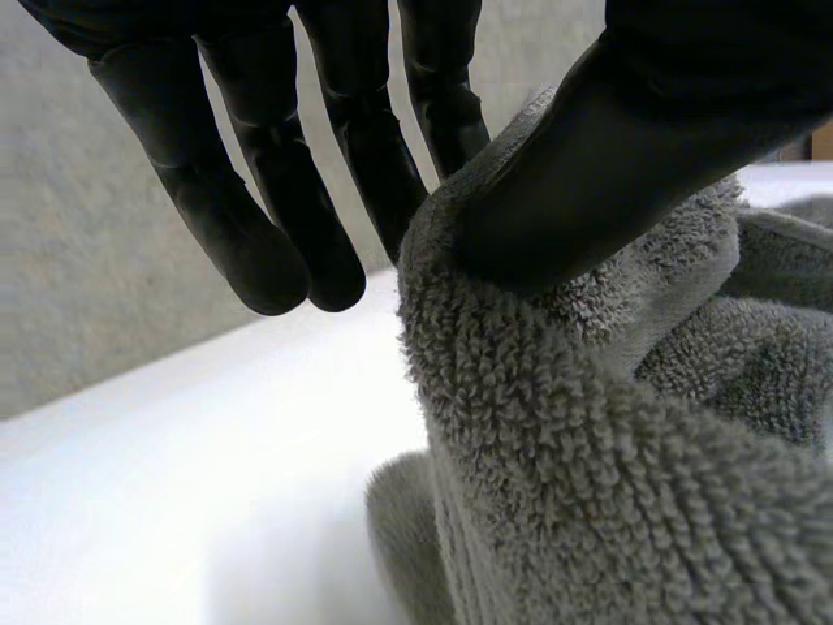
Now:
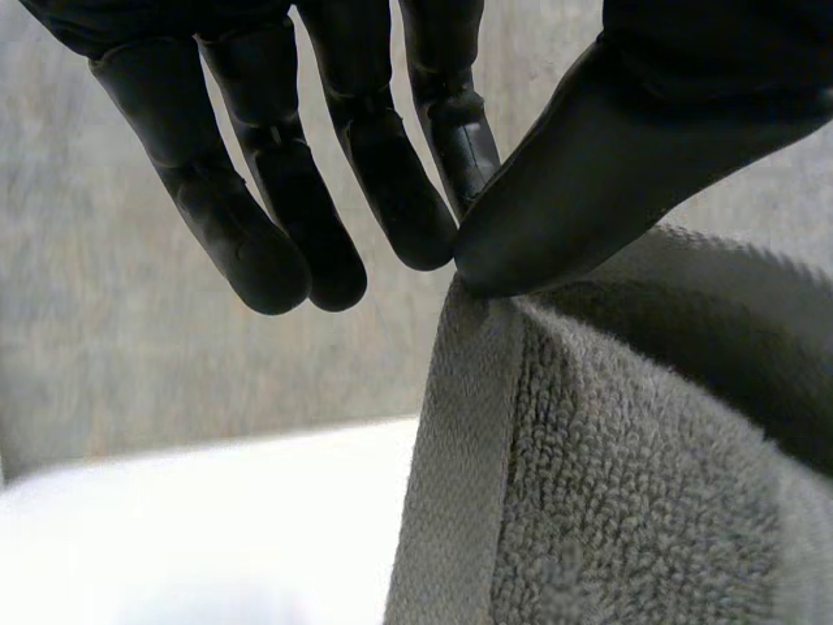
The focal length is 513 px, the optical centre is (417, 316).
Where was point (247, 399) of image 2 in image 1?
[79, 349]
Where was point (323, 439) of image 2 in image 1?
[165, 364]
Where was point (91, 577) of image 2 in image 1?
out of view
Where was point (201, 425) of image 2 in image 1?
[39, 385]
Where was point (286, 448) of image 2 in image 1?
[130, 381]
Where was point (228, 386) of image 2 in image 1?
[53, 342]
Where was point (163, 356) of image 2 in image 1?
out of view
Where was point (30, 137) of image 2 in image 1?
out of view
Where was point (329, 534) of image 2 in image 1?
[156, 428]
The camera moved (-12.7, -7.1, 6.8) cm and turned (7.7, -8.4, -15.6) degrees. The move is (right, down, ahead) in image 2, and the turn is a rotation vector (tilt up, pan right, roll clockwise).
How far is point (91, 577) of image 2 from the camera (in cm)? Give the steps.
Match in image 1: out of view, so can't triangulate
Depth ~ 37.7 cm
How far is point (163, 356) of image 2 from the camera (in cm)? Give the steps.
Match in image 1: out of view, so can't triangulate
Depth ~ 56.9 cm
